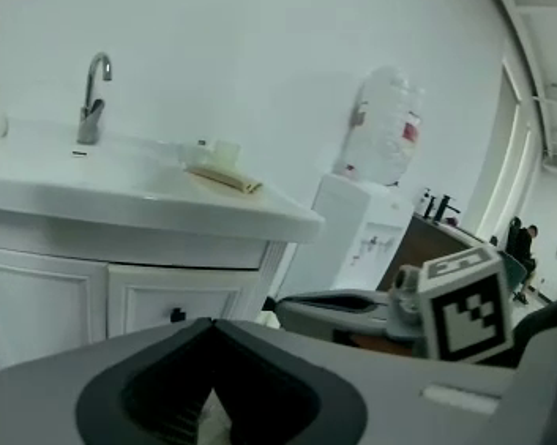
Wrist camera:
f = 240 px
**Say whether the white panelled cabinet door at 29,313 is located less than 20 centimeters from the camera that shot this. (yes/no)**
no

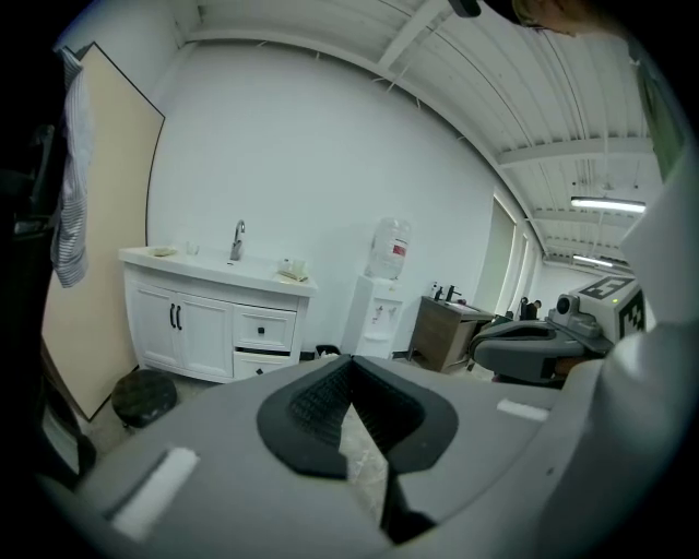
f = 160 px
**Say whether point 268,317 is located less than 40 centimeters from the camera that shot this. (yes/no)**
no

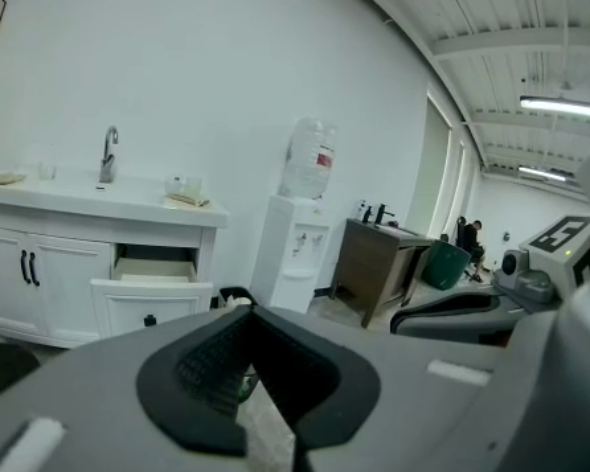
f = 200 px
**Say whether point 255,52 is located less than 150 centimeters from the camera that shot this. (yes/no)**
yes

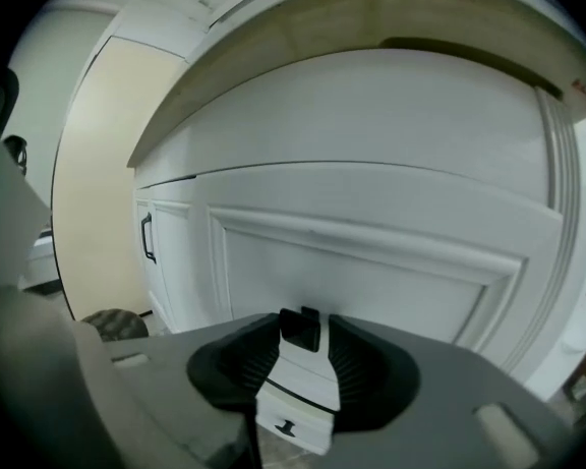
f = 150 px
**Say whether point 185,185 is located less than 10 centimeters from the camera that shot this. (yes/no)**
no

